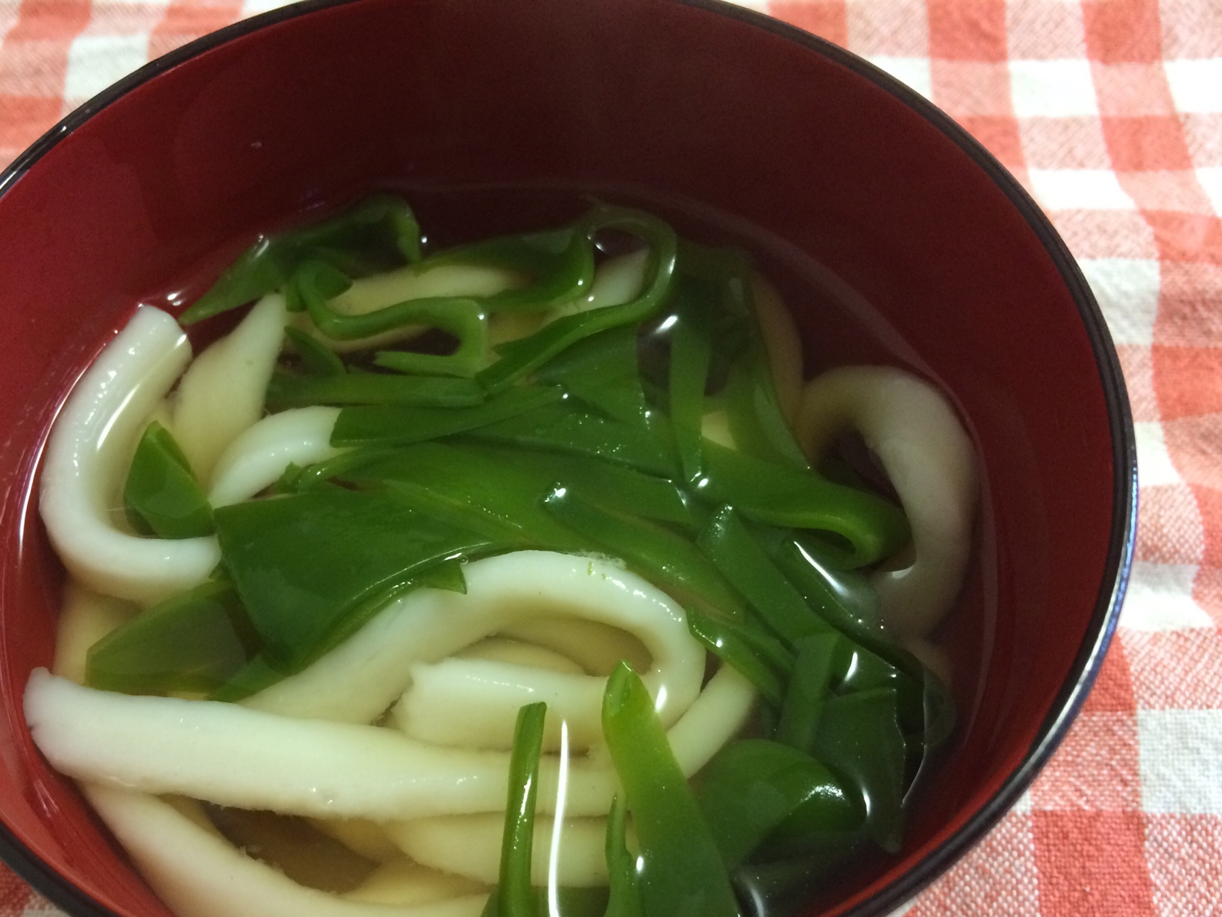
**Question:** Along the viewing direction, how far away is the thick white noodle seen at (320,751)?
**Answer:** 141 mm

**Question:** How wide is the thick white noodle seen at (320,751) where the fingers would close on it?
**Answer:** 8 mm

